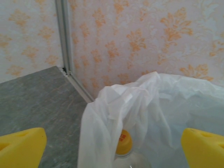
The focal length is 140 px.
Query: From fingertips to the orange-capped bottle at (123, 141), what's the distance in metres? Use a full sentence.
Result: The orange-capped bottle at (123, 141) lies roughly 0.093 m from the fingertips.
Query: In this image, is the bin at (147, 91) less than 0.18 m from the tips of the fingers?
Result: Yes.
